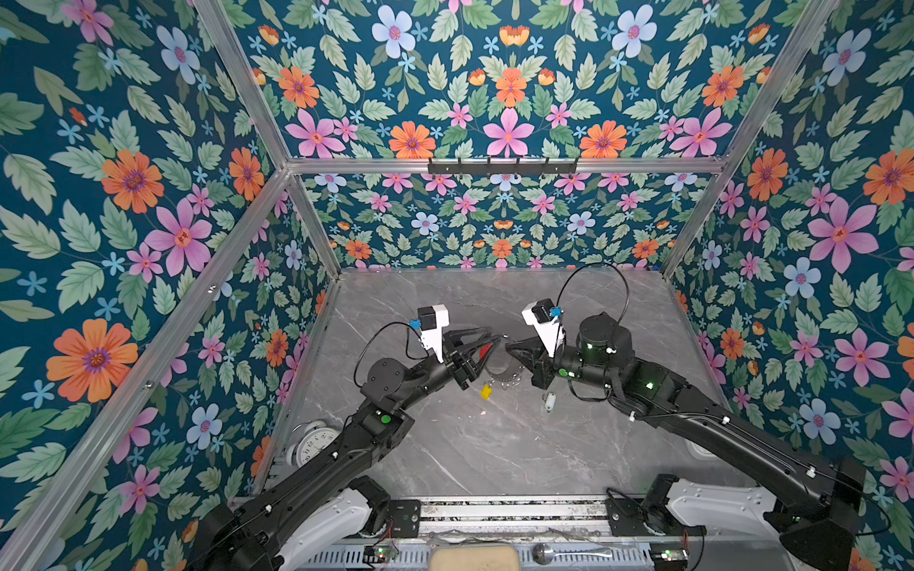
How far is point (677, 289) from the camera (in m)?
1.23
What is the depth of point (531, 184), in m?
1.02
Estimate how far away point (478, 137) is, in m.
0.90
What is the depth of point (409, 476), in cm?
81.6
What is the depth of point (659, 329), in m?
1.08
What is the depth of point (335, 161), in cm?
95.1
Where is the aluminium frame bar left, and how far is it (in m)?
(173, 341), 0.594 m
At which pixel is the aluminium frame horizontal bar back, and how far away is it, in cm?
(295, 167), 94.5 cm
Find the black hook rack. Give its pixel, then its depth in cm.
(460, 168), 93.6 cm
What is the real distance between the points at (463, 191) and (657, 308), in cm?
71.9
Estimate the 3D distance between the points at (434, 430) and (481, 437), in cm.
12.1
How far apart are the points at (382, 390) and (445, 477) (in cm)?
41.2
